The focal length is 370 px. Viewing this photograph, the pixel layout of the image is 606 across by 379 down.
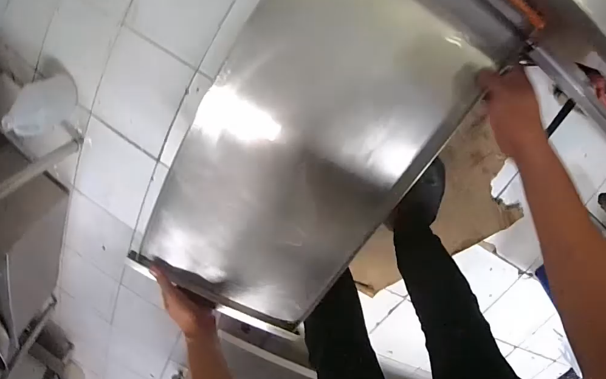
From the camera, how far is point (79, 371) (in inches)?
57.68

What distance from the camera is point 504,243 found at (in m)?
1.008

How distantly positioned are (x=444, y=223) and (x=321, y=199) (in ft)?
1.717

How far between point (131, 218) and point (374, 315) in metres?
0.860

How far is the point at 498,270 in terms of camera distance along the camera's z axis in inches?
41.42

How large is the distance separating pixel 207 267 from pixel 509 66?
0.569 m

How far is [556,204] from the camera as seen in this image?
1.073 feet

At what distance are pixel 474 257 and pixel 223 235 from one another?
811 millimetres

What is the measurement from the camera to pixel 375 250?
126.0cm

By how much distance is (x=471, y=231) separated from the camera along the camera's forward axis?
97.4cm

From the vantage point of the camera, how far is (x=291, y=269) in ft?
2.089

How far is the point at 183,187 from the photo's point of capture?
54.0 cm

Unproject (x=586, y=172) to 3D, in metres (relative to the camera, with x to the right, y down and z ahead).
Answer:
(0.846, -0.047, 0.887)

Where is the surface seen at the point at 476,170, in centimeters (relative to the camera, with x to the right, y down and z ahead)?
(46.5, -5.1, 92.8)

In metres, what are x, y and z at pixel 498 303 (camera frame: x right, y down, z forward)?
(0.650, 0.403, 1.107)

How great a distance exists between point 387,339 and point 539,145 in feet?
3.770

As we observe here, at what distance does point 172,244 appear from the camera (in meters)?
0.590
